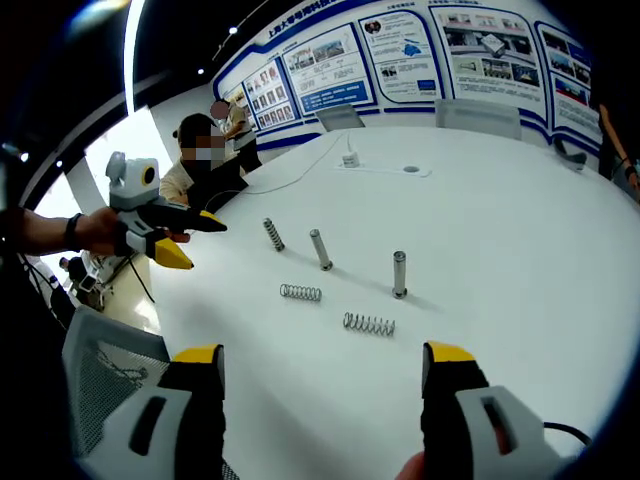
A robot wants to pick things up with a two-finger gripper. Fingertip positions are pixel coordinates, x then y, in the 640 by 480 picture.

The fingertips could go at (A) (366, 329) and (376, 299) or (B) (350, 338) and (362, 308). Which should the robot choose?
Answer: B

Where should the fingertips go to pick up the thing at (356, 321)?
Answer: [[349, 337], [359, 308]]

